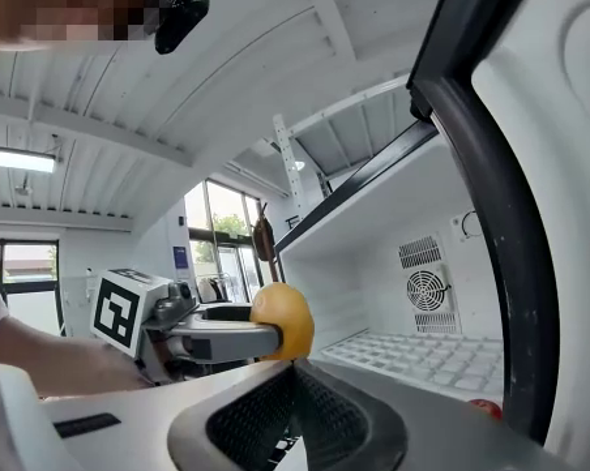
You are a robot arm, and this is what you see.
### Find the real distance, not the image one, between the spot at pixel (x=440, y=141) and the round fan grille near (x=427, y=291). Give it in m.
About 0.301 m apart.

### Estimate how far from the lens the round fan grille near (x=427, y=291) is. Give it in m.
Close to 0.323 m.

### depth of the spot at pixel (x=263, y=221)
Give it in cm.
120.7 cm.

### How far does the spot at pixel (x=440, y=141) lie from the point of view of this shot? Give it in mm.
I'd say 125 mm.

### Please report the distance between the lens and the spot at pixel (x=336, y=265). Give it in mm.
Close to 471 mm.

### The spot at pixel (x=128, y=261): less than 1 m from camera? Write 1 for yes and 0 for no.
0

